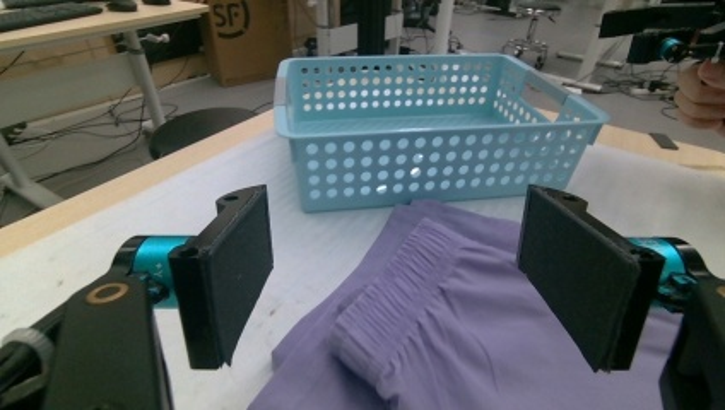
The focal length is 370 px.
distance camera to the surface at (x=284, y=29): 246 cm
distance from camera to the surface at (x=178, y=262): 7 cm
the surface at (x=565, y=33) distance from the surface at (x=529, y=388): 387 cm
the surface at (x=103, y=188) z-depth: 40 cm
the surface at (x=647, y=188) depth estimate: 39 cm
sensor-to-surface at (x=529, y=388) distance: 21 cm
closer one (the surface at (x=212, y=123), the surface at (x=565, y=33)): The surface at (x=212, y=123)
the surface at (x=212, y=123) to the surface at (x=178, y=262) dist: 103 cm
